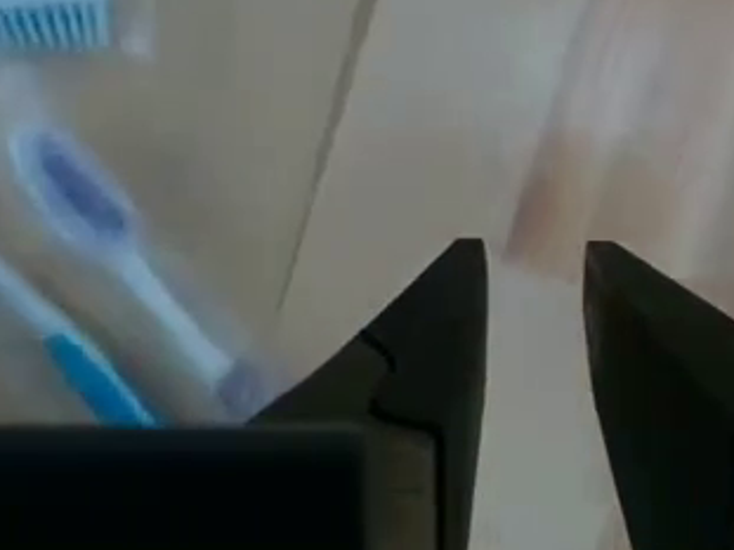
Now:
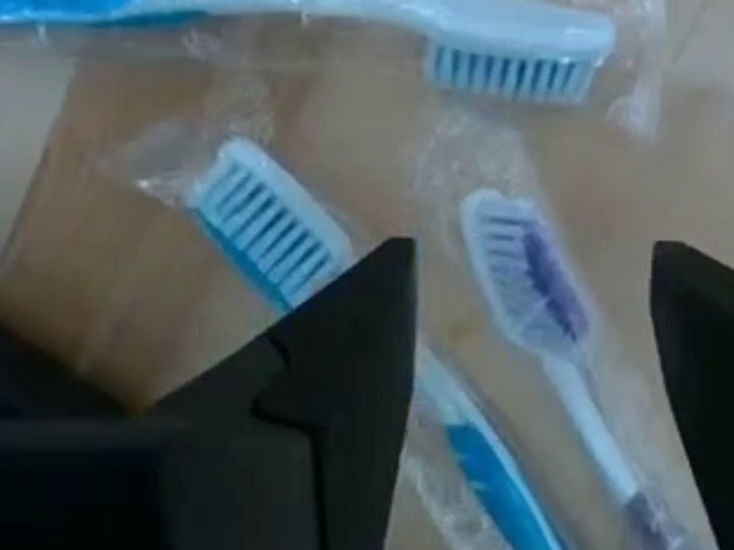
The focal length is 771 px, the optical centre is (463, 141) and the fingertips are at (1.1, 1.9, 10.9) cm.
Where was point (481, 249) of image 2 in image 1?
[30, 172]
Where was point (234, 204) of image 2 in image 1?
out of view
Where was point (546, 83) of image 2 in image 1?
[69, 27]
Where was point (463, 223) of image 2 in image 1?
[11, 153]
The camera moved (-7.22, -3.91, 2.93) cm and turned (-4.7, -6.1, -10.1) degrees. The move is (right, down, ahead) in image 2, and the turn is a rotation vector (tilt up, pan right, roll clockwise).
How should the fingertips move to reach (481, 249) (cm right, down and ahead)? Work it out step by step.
Same point in image 1: (30, 172)
Lens distortion: small
Corrected for the turn = (30, 172) rotated by (4.7, 6.1, 10.1) degrees = (137, 43)
Disparity in x = 137 - 481 = -344 px
Pixels from centre = 137 - 463 = -326 px
Depth = (focal length × move right - pixels from centre × move ahead) / disparity = (771 × (-7.22) - (-326) × 2.93) / (-344) = (-5566.62 - (-955.18)) / (-344) = -4611.44 / (-344) = 13.4 cm
Right of the camera = (x - centre x) × depth / focal length = (481 - 463) × 13.4 / 771 = 0.3 cm
Down from the camera = (y - centre y) × depth / focal length = (249 - 141) × 13.4 / 771 = 1.9 cm
Offset = (right, down, depth) - fingertips = (0.3, 1.9, 13.4) - (1.1, 1.9, 10.9) = (-0.8, 0.0, 2.5) cm
Is that point where the fingertips would close? no
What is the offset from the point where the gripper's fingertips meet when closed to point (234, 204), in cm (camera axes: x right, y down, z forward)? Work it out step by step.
Same point in image 1: out of view, so can't triangulate
Depth by eye ≈ 12.8 cm
Right of the camera = (x - centre x) × depth / focal length = (234 - 463) × 12.8 / 771 = -3.8 cm
Down from the camera = (y - centre y) × depth / focal length = (204 - 141) × 12.8 / 771 = 1.0 cm
Offset = (right, down, depth) - fingertips = (-3.8, 1.0, 12.8) - (1.1, 1.9, 10.9) = (-4.9, -0.9, 1.9) cm
Is that point where the fingertips would close? no
